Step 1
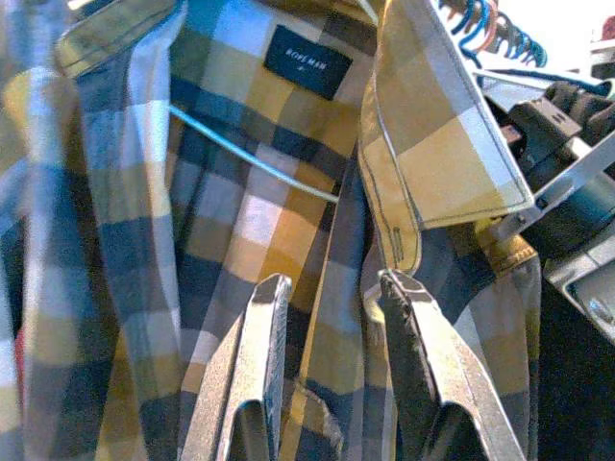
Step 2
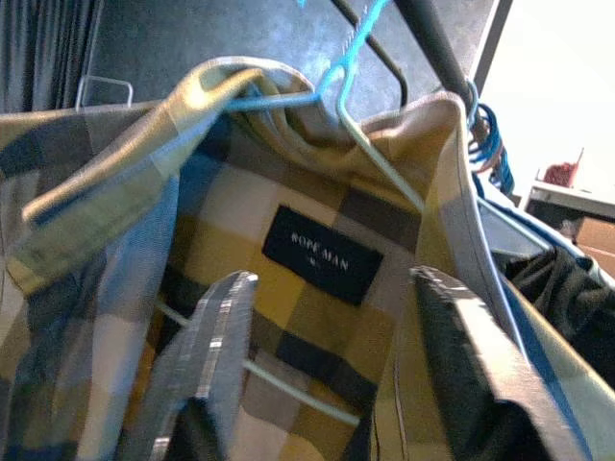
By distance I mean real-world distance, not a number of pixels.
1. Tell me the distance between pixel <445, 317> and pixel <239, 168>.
Straight line: 164 millimeters.
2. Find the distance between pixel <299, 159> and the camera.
It's 199 millimeters away.
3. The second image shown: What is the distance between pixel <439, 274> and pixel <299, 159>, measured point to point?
My estimate is 114 millimeters.
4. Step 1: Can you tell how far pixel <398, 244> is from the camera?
Approximately 189 millimeters.
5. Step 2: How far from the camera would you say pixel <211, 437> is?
Roughly 69 millimeters.
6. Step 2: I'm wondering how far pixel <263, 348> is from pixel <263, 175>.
About 93 millimeters, straight-line.
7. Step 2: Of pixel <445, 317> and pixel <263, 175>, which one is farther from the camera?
My answer is pixel <263, 175>.
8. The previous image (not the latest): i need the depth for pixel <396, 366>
Looks like 94 millimeters.
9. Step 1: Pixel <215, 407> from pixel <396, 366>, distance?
About 44 millimeters apart.
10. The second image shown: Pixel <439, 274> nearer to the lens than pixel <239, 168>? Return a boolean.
True
